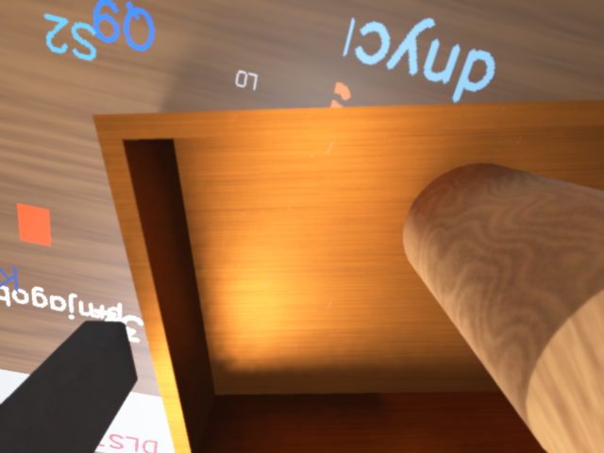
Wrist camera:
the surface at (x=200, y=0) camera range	7.5 cm
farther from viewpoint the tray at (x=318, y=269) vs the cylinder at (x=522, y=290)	The tray
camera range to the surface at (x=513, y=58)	7.9 cm
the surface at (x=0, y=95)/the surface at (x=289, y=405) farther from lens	The surface at (x=289, y=405)
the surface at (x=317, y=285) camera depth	9.8 cm
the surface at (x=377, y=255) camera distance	9.4 cm
